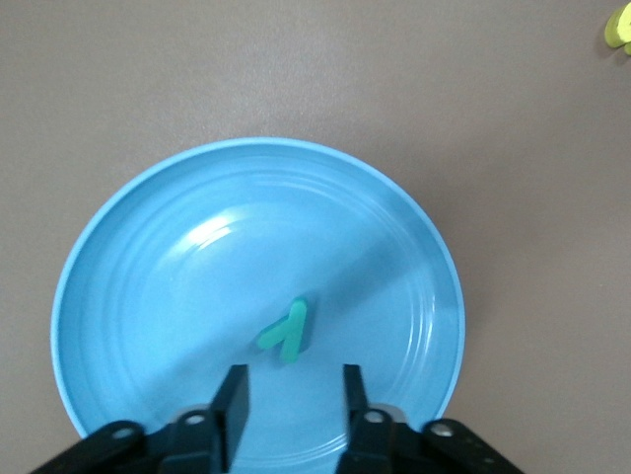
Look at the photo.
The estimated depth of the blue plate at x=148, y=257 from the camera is 19 cm.
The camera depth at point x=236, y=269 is 20 cm.
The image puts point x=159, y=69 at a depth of 18 cm.
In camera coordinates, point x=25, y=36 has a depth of 18 cm.
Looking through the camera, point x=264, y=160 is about 18 cm away.
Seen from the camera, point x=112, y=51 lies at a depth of 18 cm.
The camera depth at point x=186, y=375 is 20 cm.
